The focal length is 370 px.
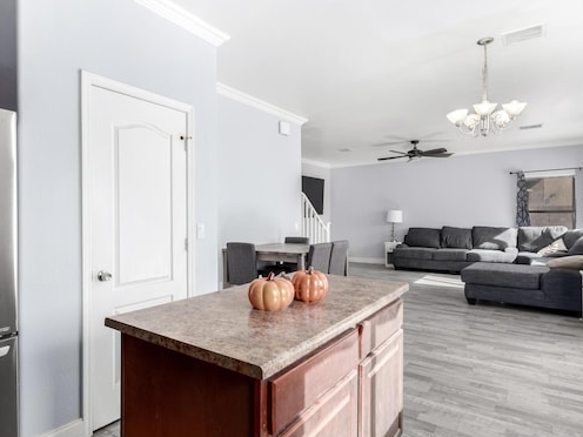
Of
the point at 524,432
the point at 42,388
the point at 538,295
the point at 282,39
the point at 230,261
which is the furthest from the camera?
the point at 538,295

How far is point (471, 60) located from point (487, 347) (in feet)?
8.82

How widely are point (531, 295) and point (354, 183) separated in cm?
570

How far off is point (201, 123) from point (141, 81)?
0.58 meters

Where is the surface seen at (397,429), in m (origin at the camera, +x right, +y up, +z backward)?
(0.56, -1.12, -2.04)

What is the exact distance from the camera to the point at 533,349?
3.63m

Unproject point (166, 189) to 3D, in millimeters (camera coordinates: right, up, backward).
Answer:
(-873, 200, -2536)

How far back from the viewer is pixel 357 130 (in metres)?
6.37

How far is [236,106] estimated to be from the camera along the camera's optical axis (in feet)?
14.4

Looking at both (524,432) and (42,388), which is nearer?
(42,388)

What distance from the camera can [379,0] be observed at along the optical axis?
252cm

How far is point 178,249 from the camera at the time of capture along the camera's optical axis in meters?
2.63

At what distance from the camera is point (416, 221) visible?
9344 millimetres

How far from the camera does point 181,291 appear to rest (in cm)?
267

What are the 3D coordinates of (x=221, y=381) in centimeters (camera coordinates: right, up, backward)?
(-20, -47, -108)

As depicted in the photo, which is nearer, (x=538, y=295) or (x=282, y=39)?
(x=282, y=39)

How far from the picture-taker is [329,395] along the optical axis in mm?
1314

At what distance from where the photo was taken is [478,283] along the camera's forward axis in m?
5.26

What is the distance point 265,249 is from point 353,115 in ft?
8.31

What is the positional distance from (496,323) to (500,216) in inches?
184

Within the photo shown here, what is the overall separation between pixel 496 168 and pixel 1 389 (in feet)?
29.8

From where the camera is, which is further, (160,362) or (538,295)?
(538,295)

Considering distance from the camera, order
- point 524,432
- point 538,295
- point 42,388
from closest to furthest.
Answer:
point 42,388 → point 524,432 → point 538,295
